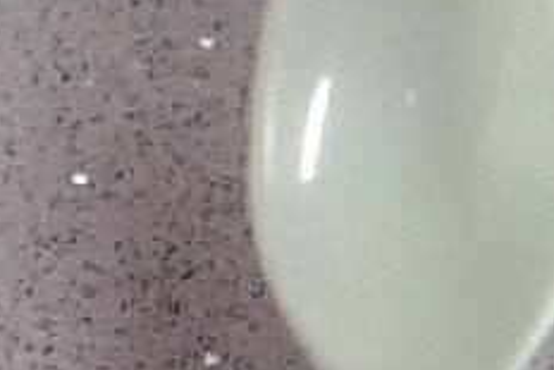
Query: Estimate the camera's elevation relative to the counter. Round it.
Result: around 26 cm
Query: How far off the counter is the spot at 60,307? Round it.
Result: around 0 cm
